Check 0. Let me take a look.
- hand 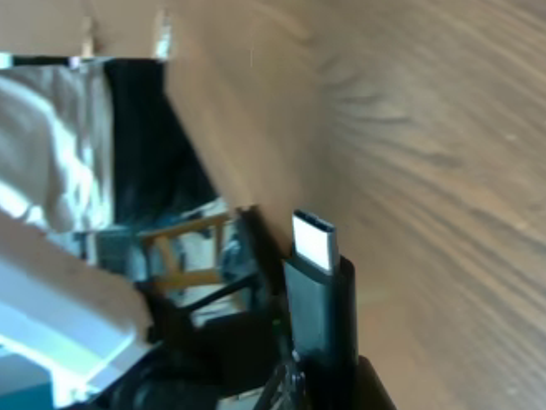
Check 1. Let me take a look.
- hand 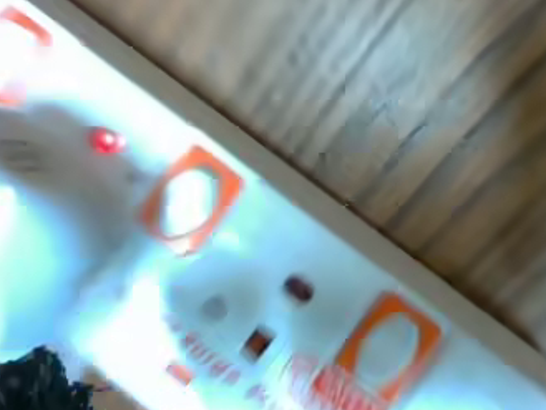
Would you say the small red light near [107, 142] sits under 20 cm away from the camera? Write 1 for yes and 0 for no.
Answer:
1
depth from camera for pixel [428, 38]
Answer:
approximately 11.6 cm
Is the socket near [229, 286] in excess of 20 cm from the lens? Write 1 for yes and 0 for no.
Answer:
0
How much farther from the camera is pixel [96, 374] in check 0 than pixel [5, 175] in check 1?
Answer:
25.9 cm
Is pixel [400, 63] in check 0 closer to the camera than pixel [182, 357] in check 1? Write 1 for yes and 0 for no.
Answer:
0
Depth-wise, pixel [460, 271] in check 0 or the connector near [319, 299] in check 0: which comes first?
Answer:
the connector near [319, 299] in check 0
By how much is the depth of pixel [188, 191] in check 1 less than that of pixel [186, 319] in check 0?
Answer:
26.7 cm
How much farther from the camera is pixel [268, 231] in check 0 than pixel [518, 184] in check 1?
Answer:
41.9 cm
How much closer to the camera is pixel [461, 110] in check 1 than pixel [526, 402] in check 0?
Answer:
13.1 cm
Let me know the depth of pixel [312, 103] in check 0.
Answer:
approximately 42.0 cm
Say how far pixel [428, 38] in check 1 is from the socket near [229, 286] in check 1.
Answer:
approximately 7.1 cm
